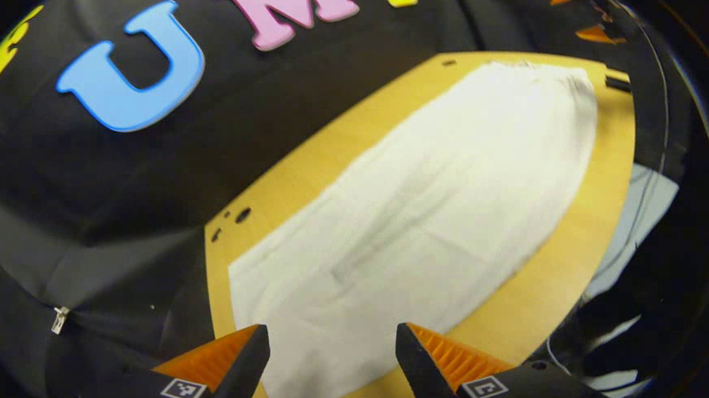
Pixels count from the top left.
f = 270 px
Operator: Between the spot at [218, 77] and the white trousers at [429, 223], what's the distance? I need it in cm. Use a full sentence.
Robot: Measured point to point, the spot at [218, 77] and the white trousers at [429, 223] are 51.4cm apart.
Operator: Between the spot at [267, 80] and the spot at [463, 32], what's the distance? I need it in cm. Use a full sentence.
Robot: Measured point to point, the spot at [267, 80] and the spot at [463, 32] are 71.9cm apart.
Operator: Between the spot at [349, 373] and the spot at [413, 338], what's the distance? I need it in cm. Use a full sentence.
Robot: Measured point to point, the spot at [349, 373] and the spot at [413, 338] are 14.3cm apart.
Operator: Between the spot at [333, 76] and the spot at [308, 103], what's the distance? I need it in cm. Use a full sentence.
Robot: Measured point to point, the spot at [333, 76] and the spot at [308, 103] are 11.2cm apart.
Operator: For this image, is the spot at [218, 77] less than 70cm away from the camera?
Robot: yep
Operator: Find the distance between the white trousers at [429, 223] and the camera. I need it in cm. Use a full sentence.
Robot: As far as I can tell, the white trousers at [429, 223] are 29.9cm from the camera.
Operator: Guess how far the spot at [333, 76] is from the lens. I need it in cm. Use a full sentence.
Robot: In camera coordinates, the spot at [333, 76] has a depth of 60.5cm.
